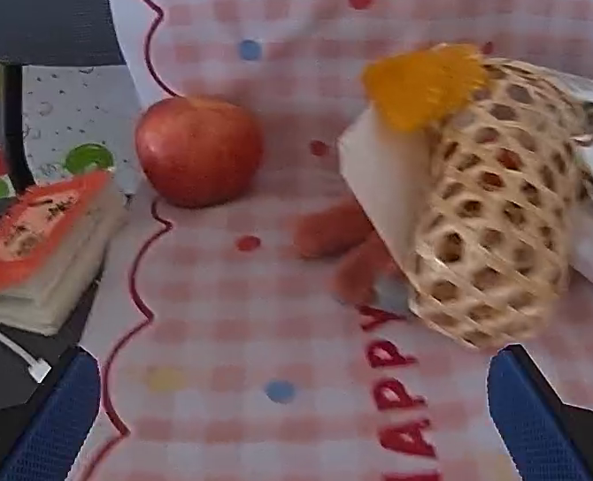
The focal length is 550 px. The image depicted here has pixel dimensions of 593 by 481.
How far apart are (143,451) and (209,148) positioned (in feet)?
0.592

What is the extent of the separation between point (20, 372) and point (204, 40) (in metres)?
0.225

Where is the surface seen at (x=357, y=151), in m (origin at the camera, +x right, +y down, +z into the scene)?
(0.026, -0.038, 0.231)

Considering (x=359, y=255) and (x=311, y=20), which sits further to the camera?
(x=311, y=20)

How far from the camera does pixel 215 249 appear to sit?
1.015 ft

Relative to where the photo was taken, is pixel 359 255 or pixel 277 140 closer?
pixel 359 255

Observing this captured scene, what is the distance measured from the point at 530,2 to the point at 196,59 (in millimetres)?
225

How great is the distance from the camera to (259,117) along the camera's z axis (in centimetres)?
36.7

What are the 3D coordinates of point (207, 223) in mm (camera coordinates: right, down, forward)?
(-54, -10, 328)

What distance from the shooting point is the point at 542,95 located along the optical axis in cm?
24.8

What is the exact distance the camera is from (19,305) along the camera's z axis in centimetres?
25.0

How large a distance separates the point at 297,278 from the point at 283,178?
10.8 cm

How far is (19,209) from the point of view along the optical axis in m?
0.307

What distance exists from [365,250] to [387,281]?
0.024 metres

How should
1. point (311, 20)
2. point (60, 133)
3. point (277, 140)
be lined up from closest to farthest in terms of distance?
point (311, 20) < point (277, 140) < point (60, 133)

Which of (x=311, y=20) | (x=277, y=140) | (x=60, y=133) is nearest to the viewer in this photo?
(x=311, y=20)

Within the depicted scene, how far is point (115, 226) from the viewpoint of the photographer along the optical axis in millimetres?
313

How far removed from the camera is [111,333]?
25.9 cm

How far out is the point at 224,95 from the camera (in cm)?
35.6

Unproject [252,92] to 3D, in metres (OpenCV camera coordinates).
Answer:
(-0.029, -0.098, 0.354)

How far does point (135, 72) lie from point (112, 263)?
5.33 inches

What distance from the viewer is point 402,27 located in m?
0.313

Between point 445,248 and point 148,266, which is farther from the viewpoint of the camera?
point 148,266
